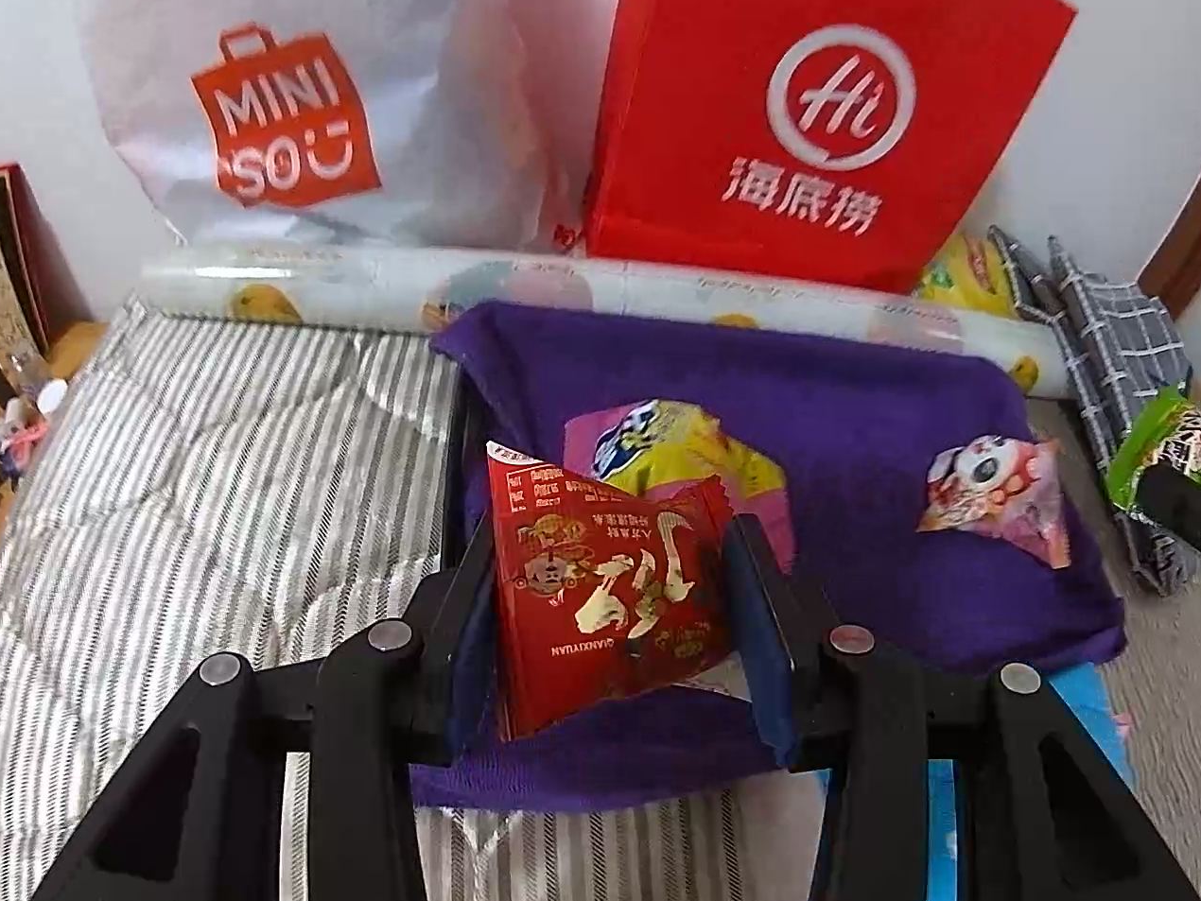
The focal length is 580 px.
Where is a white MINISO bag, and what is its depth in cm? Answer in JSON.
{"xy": [299, 48], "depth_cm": 19.3}
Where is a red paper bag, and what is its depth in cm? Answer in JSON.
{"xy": [809, 67], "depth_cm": 25.7}
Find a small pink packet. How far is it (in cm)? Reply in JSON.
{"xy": [999, 493], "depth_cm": 24.9}
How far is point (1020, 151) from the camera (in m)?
0.400
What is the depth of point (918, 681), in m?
0.063
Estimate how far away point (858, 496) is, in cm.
27.5
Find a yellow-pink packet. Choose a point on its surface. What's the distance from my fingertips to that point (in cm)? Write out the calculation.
Where the fingertips would meet: at (619, 530), depth ≈ 13.1 cm
Yellow-pink packet: at (677, 445), depth ≈ 19.8 cm
Forward = object depth − fingertip depth = 19.8 − 13.1 = 6.7 cm
Right of the fingertips ≈ 2.0 cm
Down from the fingertips ≈ -1.2 cm
Total distance = √(forward² + right² + down²) = √(6.7² + 2.0² + (-1.2)²) = 7.1 cm
